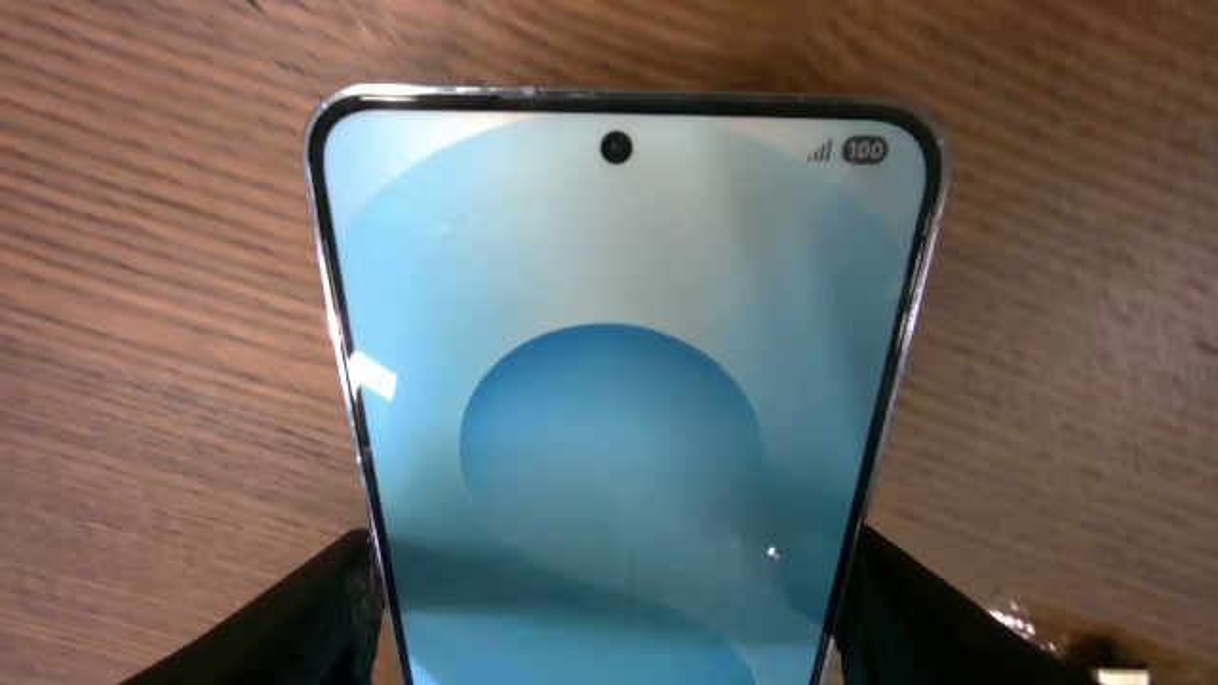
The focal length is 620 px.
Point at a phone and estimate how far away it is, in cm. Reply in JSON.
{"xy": [623, 263], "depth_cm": 7.0}
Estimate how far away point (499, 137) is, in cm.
6.6
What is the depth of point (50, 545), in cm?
10.8
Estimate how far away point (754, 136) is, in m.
0.065
